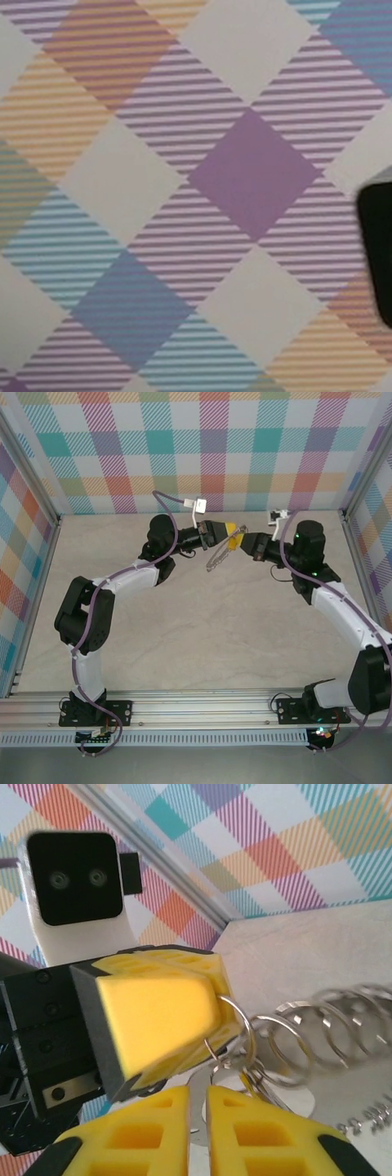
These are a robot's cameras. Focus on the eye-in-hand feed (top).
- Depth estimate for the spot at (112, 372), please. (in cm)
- Approx. 66.0 cm
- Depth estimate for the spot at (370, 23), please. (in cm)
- Approx. 59.2 cm
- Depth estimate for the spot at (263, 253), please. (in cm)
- Approx. 62.7 cm
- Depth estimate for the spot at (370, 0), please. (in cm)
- Approx. 59.1 cm
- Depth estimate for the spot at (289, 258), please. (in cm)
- Approx. 62.4 cm
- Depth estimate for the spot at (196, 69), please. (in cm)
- Approx. 62.0 cm
